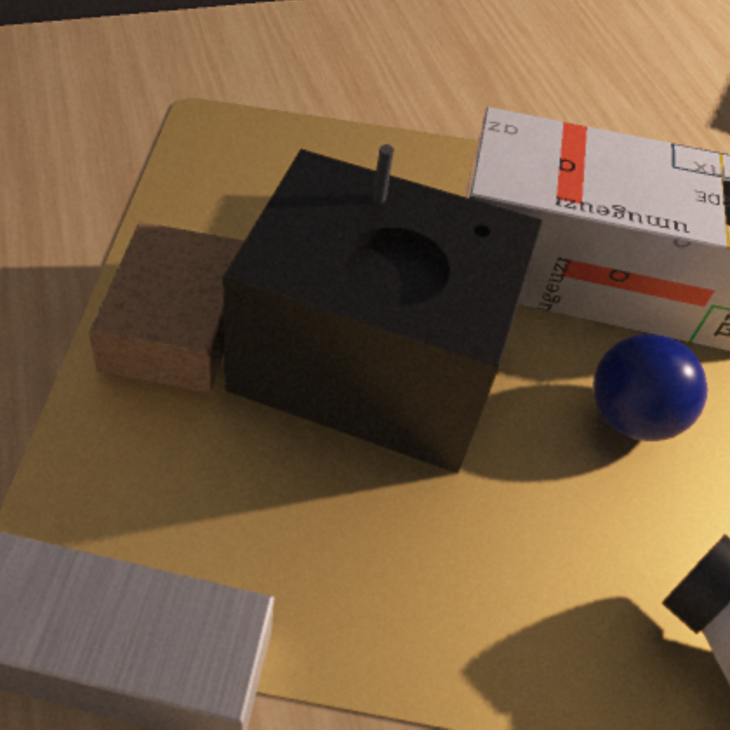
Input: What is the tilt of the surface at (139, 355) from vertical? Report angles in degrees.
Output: 0°.
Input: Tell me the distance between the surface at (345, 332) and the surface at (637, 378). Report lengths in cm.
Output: 10.9 centimetres.
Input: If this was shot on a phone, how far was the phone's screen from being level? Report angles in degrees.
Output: 37°.
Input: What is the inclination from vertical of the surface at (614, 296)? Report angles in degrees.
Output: 0°.
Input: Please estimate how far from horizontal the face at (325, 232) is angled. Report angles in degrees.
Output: 0°.
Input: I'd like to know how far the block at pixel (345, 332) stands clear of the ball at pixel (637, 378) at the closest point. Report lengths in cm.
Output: 3.7 centimetres.
